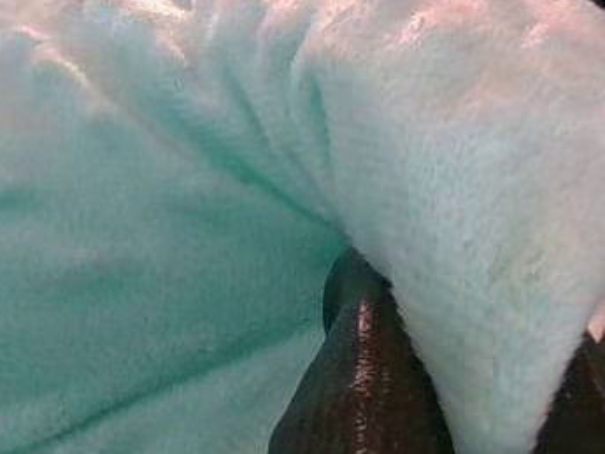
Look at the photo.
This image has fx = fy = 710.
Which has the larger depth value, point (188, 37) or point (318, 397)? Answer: Point (188, 37).
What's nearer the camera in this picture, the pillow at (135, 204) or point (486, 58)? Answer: Point (486, 58).
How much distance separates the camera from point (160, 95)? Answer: 116 millimeters.
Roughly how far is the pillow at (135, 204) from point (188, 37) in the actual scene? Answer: 29 millimeters.
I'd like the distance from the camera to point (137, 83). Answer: 120 millimeters.
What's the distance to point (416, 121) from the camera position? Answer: 73 millimeters.
